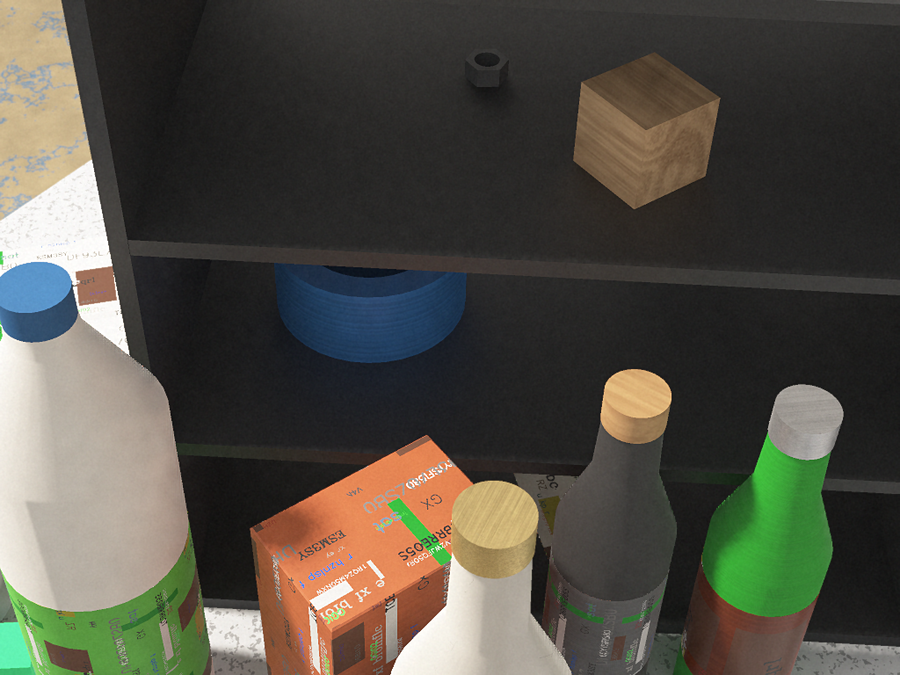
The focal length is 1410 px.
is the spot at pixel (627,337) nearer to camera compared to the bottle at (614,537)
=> No
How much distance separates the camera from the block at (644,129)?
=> 24.1 inches
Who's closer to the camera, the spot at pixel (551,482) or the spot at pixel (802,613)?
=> The spot at pixel (802,613)
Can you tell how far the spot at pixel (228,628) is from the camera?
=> 31.7 inches
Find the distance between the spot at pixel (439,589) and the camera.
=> 24.7 inches
